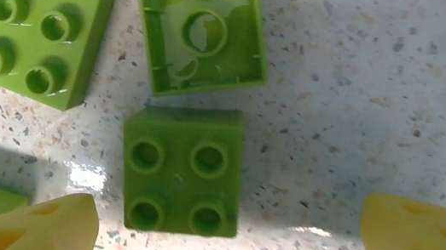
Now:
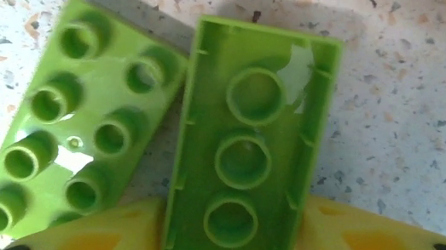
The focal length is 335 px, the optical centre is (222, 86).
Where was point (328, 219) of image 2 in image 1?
on the gripper
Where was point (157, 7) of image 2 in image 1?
out of view
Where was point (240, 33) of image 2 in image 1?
out of view
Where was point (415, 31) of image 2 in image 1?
out of view
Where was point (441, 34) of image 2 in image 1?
out of view
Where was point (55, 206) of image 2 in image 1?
[40, 52]
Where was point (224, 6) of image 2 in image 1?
out of view
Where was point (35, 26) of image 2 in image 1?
out of view
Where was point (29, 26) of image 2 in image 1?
out of view
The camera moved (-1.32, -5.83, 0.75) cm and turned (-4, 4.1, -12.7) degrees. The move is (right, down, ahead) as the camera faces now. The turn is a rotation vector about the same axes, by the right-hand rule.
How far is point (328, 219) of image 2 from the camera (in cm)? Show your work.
Match in image 1: it moves with the camera, so can't triangulate
Estimated depth ≈ 7.3 cm
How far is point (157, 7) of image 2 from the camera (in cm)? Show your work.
Match in image 1: out of view, so can't triangulate
Estimated depth ≈ 8.4 cm
